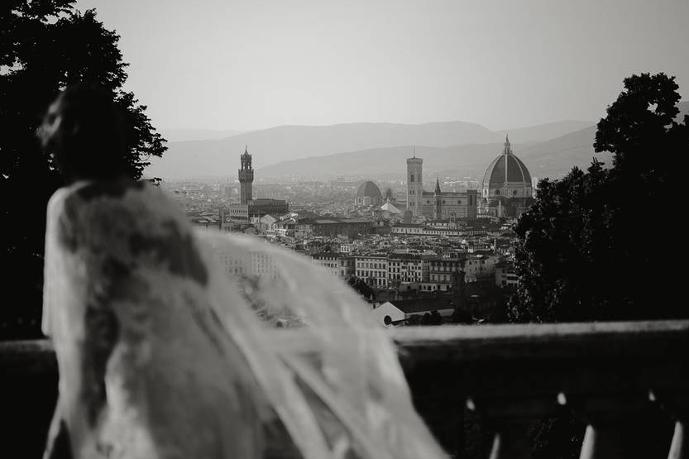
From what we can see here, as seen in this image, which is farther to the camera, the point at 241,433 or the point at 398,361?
the point at 398,361

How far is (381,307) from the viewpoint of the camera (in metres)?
35.0

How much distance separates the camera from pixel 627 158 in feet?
53.1

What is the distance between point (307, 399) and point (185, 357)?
0.35m

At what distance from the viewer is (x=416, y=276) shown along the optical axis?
242 ft

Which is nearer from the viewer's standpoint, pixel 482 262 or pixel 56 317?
pixel 56 317

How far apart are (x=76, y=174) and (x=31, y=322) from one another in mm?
1161

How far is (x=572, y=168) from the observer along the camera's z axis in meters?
17.1

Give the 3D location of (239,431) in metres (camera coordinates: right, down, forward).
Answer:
(-0.23, 0.44, 1.76)

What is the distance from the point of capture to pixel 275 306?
2211 millimetres

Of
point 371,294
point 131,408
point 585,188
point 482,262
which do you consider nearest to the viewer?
point 131,408

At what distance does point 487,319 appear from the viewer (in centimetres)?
3394

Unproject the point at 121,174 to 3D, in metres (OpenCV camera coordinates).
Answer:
(-0.50, -0.12, 1.85)

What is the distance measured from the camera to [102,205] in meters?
1.74

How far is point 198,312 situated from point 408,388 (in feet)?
1.96

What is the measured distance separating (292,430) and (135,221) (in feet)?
1.96

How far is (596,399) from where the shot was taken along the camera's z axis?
7.36ft

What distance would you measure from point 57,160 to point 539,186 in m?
16.0

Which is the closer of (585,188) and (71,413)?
(71,413)

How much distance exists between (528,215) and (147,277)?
14962 mm

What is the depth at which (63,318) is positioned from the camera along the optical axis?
69.3 inches

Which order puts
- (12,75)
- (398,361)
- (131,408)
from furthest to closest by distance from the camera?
(12,75) > (398,361) > (131,408)

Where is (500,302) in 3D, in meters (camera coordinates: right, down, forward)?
(9.56, 4.45, 49.67)
